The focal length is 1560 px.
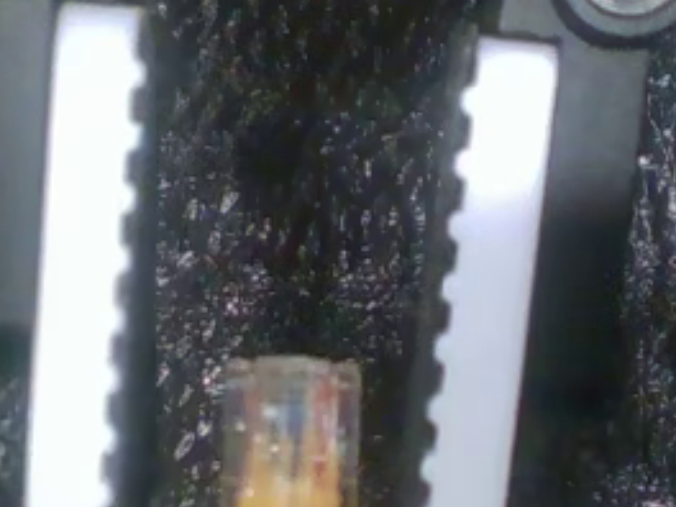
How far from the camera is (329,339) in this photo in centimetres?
39.4

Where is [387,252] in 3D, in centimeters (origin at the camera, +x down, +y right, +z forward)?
(0.0, 1.3, 39.7)

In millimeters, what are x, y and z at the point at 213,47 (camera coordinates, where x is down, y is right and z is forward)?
(-55, -33, 418)

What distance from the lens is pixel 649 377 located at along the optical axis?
0.38m

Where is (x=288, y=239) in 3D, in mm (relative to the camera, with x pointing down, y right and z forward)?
(-4, -13, 402)

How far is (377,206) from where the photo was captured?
40.1cm

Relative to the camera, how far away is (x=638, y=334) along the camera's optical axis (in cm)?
38.4

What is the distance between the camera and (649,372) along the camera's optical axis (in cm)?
38.1

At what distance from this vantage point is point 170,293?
0.41 meters

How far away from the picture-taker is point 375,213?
400mm

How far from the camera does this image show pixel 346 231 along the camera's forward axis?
0.40 m

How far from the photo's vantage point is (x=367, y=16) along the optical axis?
0.41 metres
